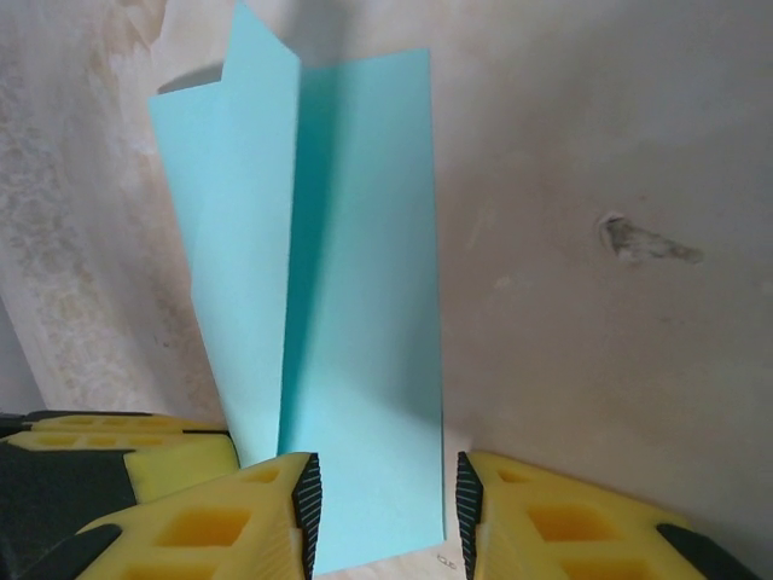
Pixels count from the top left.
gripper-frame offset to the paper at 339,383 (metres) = left 0.011; up 0.006; forward 0.022
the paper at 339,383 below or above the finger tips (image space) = above
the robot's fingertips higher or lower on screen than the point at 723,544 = higher
